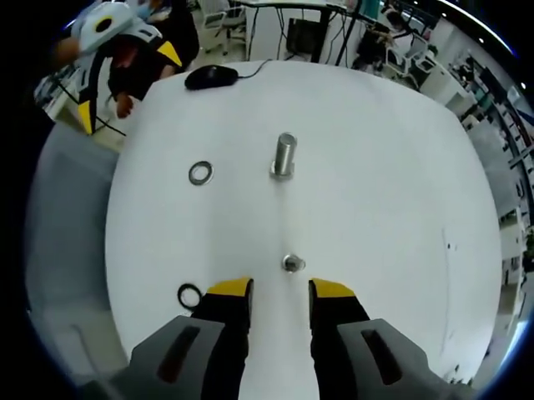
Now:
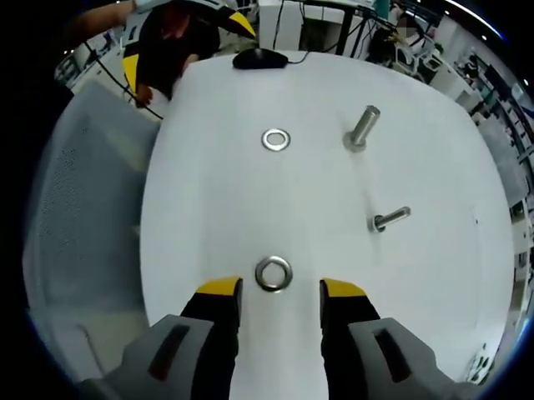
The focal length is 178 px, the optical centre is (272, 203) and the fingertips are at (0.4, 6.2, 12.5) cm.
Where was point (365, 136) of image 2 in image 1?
[289, 166]
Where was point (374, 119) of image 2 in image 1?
[291, 149]
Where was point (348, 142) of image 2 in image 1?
[273, 171]
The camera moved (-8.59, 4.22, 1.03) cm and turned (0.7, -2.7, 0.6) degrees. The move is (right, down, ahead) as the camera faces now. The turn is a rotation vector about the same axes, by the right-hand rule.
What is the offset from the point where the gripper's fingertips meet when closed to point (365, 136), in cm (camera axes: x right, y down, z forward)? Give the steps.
Same point in image 1: (289, 166)
Lens distortion: too large to triangulate
Depth ~ 18.2 cm
Right of the camera ~ 11.2 cm
Down from the camera ~ -8.1 cm
From the fingertips = (right, down, depth) - fingertips = (11.2, -8.1, 18.2) - (0.4, 6.2, 12.5) = (10.8, -14.3, 5.7) cm
Between the fingers? no
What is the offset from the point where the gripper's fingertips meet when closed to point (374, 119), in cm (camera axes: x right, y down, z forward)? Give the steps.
Same point in image 1: (291, 149)
Lens distortion: too large to triangulate
Depth ~ 15.4 cm
Right of the camera ~ 11.0 cm
Down from the camera ~ -9.1 cm
From the fingertips = (right, down, depth) - fingertips = (11.0, -9.1, 15.4) - (0.4, 6.2, 12.5) = (10.6, -15.3, 2.9) cm
Between the fingers? no
